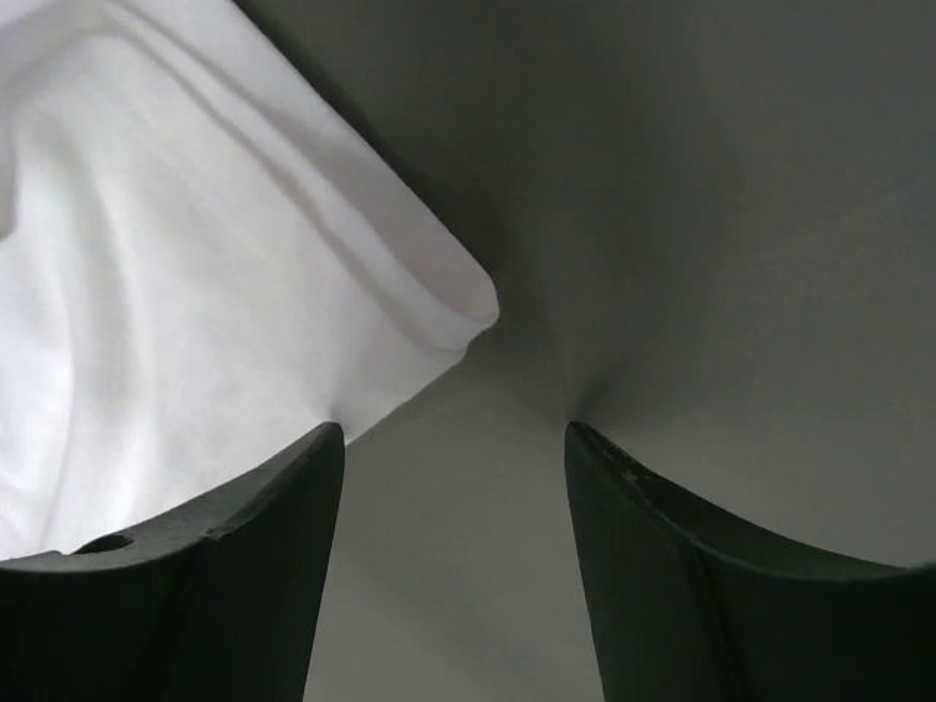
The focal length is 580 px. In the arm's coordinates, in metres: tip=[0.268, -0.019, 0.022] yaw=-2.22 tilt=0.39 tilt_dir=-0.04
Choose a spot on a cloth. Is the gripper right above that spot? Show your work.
Cloth: pixel (225, 281)
Where the gripper would land: (461, 412)
Gap right in the picture ≈ -0.062 m
Gap up in the picture ≈ 0.033 m
Picture right, in the arm's axes = (cos(yaw), sin(yaw)) = (cos(-2.22), sin(-2.22)) = (-0.605, -0.797)
Picture up, in the arm's axes = (-sin(yaw), cos(yaw)) = (0.797, -0.605)
Move = gap right × picture right + gap up × picture up = -0.062 × (-0.605, -0.797) + 0.033 × (0.797, -0.605) = (0.064, 0.029) m
New position = tip + move = (0.268, -0.019) + (0.064, 0.029) = (0.332, 0.010) m
Distance to move = √(0.064² + 0.029²) = 0.070 m
Lined up (within 0.02 m)? 0.070 ≥ 0.02, so no
